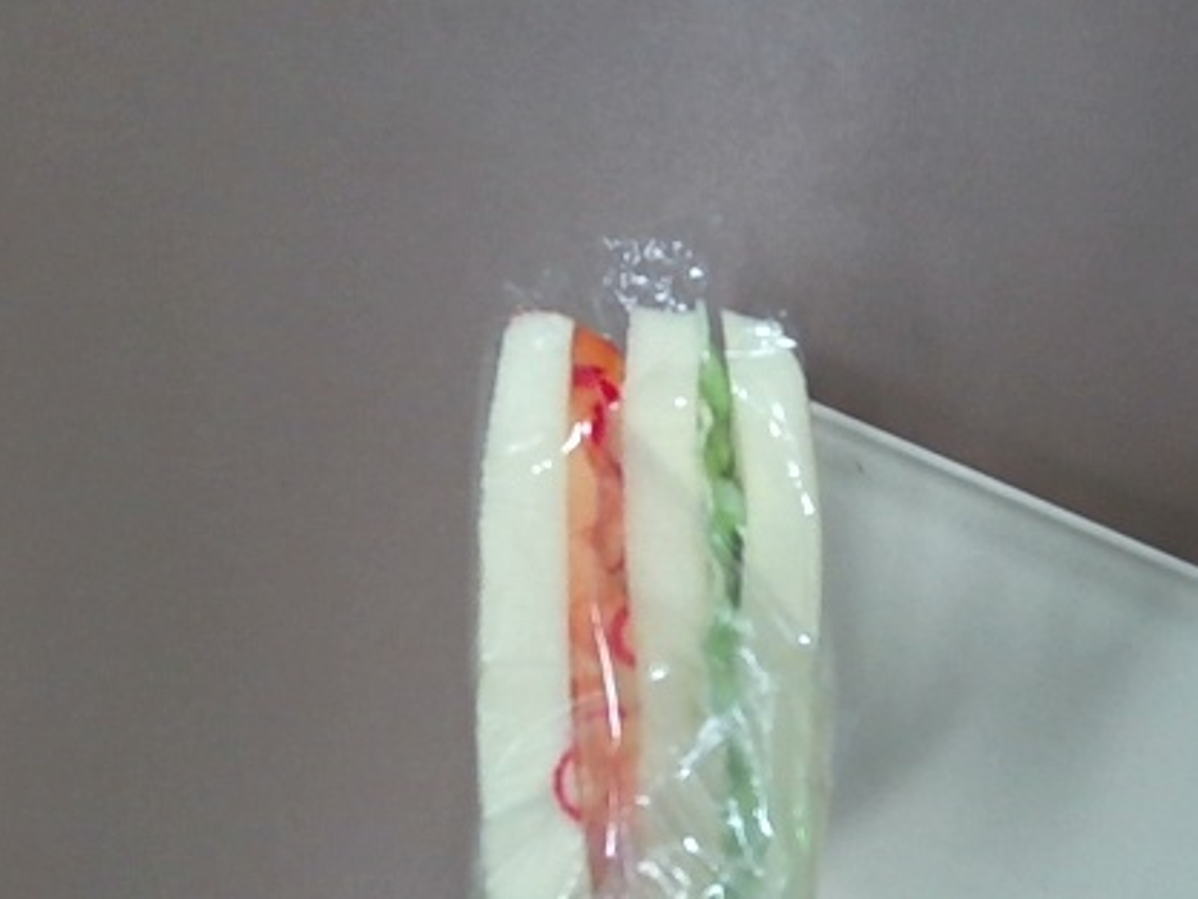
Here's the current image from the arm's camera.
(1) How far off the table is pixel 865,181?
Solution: 0.0 cm
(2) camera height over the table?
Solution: 32.7 cm
